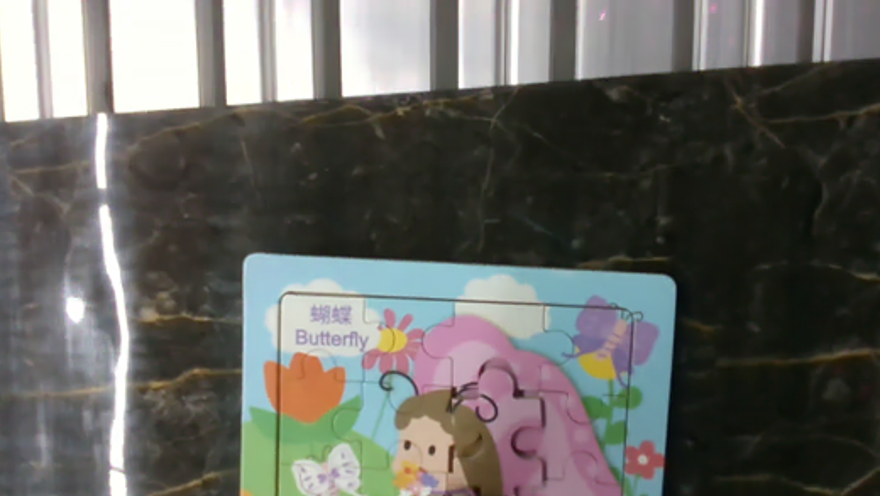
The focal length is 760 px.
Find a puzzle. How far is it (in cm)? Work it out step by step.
Pixel: (454, 383)
Endpoints: (244, 406), (665, 412)
Apparent size = √((665 - 244)² + (412 - 406)²) = 421 px
Real size ≈ 14.6 cm
Distance = focal length × real size / apparent size = 760 × 14.6 / 421 = 26.4 cm
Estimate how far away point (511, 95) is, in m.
0.255
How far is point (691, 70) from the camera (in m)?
0.252
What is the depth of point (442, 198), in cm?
26.0
